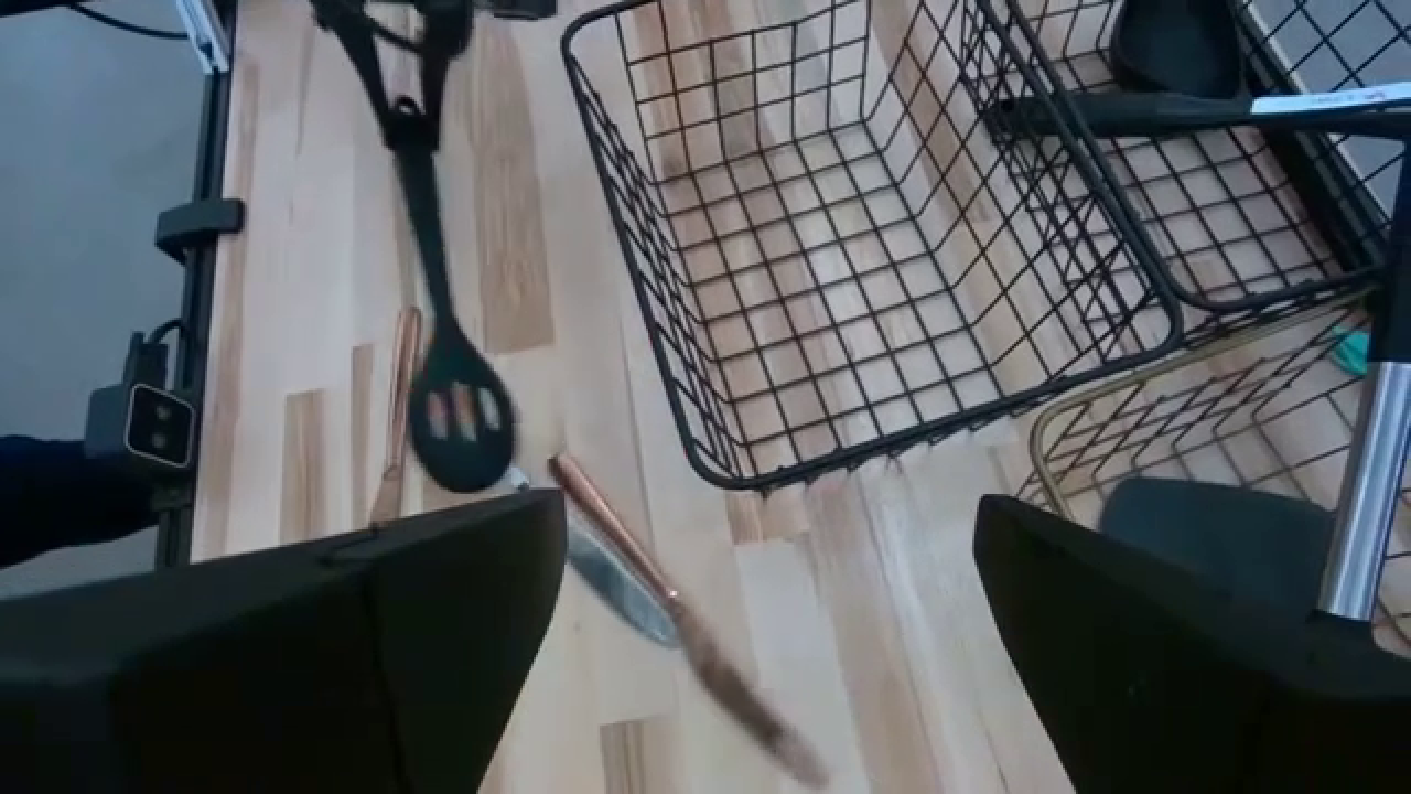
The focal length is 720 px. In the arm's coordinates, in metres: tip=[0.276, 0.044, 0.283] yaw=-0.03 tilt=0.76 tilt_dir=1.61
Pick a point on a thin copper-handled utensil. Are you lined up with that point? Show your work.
Thin copper-handled utensil: pixel (772, 731)
Where the gripper would land if lowered vertically: (762, 654)
Error right in the image ≈ 0.005 m
Error up in the image ≈ -0.038 m
Image right, in the arm's axes = (cos(yaw), sin(yaw)) = (cos(-0.03), sin(-0.03)) = (1.000, -0.030)
Image up, in the arm's axes = (-sin(yaw), cos(yaw)) = (0.030, 1.000)
Move = error right × image right + error up × image up = 0.005 × (1.000, -0.030) + (-0.038) × (0.030, 1.000) = (0.004, -0.038) m
Goal = tip + move = (0.276, 0.044) + (0.004, -0.038) = (0.280, 0.006) m
Distance to move = √(0.004² + (-0.038)²) = 0.038 m
Lined up (within 0.02 m)? 0.038 ≥ 0.02, so no
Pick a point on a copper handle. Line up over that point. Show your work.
Copper handle: pixel (649, 570)
Where the gripper would land if lowered vertically: (762, 654)
Error right in the image ≈ -0.062 m
Error up in the image ≈ 0.044 m
Image right, in the arm's axes = (cos(yaw), sin(yaw)) = (cos(-0.03), sin(-0.03)) = (1.000, -0.030)
Image up, in the arm's axes = (-sin(yaw), cos(yaw)) = (0.030, 1.000)
Move = error right × image right + error up × image up = -0.062 × (1.000, -0.030) + 0.044 × (0.030, 1.000) = (-0.061, 0.046) m
Goal = tip + move = (0.276, 0.044) + (-0.061, 0.046) = (0.215, 0.090) m
Distance to move = √((-0.061)² + 0.046²) = 0.076 m
Lined up before the move (within 0.02 m)? 0.076 ≥ 0.02, so no
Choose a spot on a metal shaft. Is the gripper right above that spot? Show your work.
Metal shaft: pixel (1374, 521)
Where the gripper would land if lowered vertically: (762, 654)
Error right in the image ≈ 0.261 m
Error up in the image ≈ 0.048 m
Image right, in the arm's axes = (cos(yaw), sin(yaw)) = (cos(-0.03), sin(-0.03)) = (1.000, -0.030)
Image up, in the arm's axes = (-sin(yaw), cos(yaw)) = (0.030, 1.000)
Move = error right × image right + error up × image up = 0.261 × (1.000, -0.030) + 0.048 × (0.030, 1.000) = (0.262, 0.040) m
Goal = tip + move = (0.276, 0.044) + (0.262, 0.040) = (0.538, 0.084) m
Distance to move = √(0.262² + 0.040²) = 0.265 m
Lined up (within 0.02 m)? 0.265 ≥ 0.02, so no
